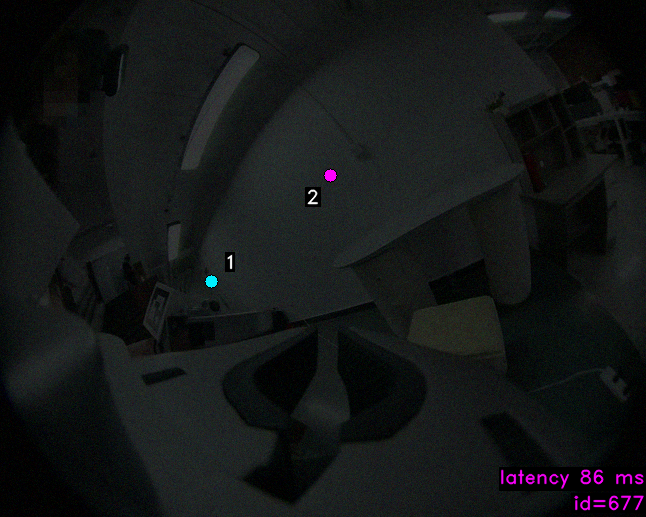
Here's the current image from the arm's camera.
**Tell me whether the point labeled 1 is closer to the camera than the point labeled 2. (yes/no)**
No.

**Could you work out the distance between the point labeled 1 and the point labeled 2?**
137.4 inches.

